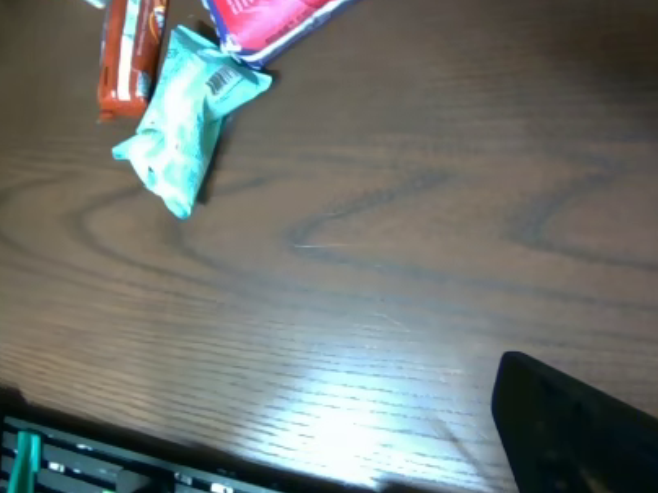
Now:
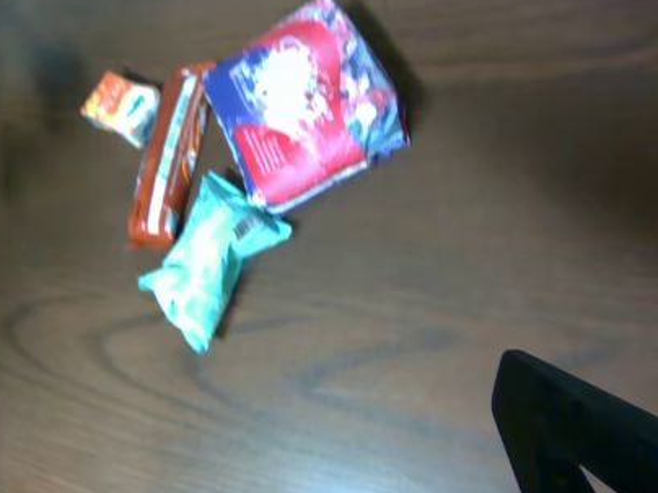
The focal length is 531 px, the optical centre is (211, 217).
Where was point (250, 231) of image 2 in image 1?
[226, 84]
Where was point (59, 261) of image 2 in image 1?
[30, 142]
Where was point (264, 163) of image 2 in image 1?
[236, 3]
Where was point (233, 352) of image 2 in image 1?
[218, 215]
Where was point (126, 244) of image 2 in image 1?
[97, 116]
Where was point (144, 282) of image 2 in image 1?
[118, 152]
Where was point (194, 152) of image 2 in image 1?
[161, 5]
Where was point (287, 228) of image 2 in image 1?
[267, 78]
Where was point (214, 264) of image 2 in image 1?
[189, 122]
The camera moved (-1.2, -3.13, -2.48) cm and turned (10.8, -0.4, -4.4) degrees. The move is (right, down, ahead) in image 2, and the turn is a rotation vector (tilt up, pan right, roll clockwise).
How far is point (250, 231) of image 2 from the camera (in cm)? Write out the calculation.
Match in image 1: (226, 84)
Lens distortion: small
With the camera's turn undone = (226, 84) rotated by (-10.8, 0.4, 4.4) degrees = (235, 188)
Parallax in y = 188 − 231 = -43 px
Pixels from centre = 188 − 217 = -29 px
Depth = (focal length × move down − pixels from centre × move ahead) / parallax = (531 × (-3.13) − (-29) × (-2.48)) / (-43) = (-1662.03 − 71.92) / (-43) = -1733.95 / (-43) = 40.3 cm
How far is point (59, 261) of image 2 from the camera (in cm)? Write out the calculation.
Match in image 1: (30, 142)
Lens distortion: small
With the camera's turn undone = (30, 142) rotated by (-10.8, 0.4, 4.4) degrees = (38, 229)
Parallax in y = 229 − 261 = -32 px
Pixels from centre = 229 − 217 = 12 px
Depth = (focal length × move down − pixels from centre × move ahead) / parallax = (531 × (-3.13) − 12 × (-2.48)) / (-32) = (-1662.03 − (-29.76)) / (-32) = -1632.27 / (-32) = 51.0 cm
